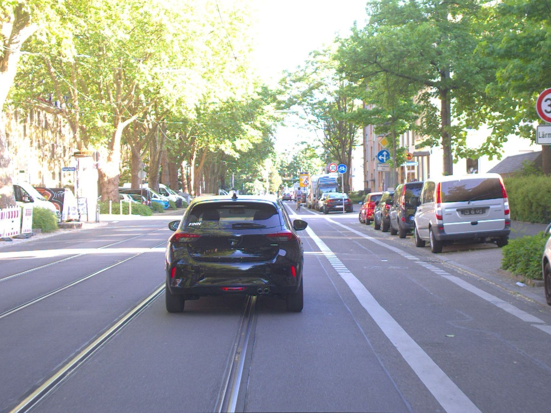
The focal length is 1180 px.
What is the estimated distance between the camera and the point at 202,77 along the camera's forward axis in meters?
77.0

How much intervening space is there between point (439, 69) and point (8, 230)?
1582 centimetres

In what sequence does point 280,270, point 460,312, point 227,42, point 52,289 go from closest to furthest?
1. point 280,270
2. point 460,312
3. point 52,289
4. point 227,42

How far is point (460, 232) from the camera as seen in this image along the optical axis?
92.7ft

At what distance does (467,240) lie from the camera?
28340 millimetres

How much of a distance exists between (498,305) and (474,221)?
11.8 m

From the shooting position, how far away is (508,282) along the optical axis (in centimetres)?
2050

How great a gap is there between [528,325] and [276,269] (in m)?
3.14

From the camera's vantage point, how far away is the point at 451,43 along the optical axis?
34.3 m

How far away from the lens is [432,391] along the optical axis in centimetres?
924

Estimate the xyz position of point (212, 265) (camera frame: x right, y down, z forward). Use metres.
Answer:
(-0.74, 0.68, 13.77)

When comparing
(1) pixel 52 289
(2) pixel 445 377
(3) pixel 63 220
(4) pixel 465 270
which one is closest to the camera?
(2) pixel 445 377

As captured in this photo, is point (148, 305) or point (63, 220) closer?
point (148, 305)

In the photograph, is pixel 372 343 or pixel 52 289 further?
pixel 52 289

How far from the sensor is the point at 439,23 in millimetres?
32927

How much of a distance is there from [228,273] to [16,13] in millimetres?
37096

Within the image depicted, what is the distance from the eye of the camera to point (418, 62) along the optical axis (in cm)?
3562

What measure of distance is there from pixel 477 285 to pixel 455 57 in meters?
14.3

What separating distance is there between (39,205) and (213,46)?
32.8 metres

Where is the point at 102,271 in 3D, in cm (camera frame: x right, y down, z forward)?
(-335, 125, 2290)

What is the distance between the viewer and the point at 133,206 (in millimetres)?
75446

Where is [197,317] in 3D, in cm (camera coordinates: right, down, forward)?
(-94, 133, 1429)

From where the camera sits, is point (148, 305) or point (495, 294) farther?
point (495, 294)
